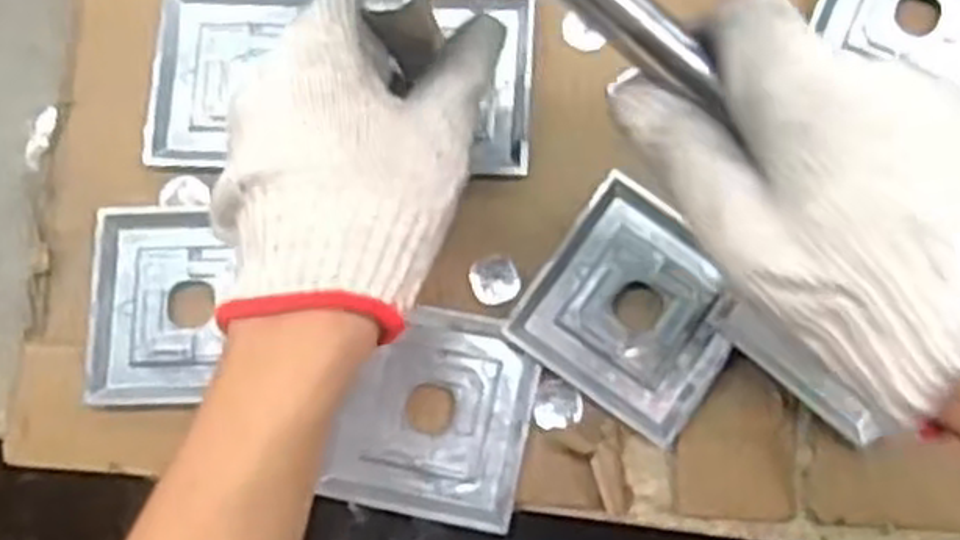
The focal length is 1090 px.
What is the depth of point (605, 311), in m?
0.483
